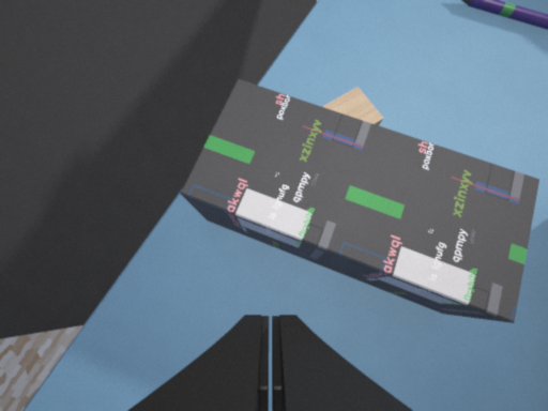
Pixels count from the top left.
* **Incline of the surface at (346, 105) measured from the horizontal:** 0 degrees
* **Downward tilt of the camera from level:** 74 degrees
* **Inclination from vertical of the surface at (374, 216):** 90 degrees
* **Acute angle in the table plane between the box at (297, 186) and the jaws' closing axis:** 22 degrees
